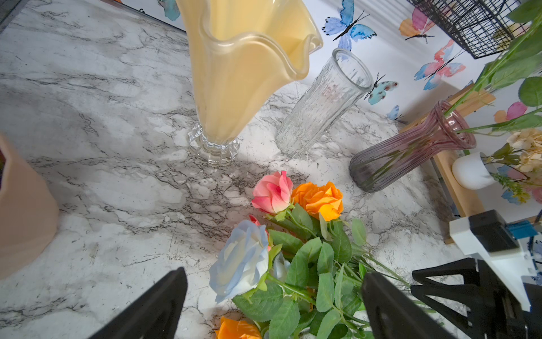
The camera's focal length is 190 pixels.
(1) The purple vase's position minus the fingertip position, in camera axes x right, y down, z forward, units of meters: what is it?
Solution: (0.264, -0.097, 0.270)
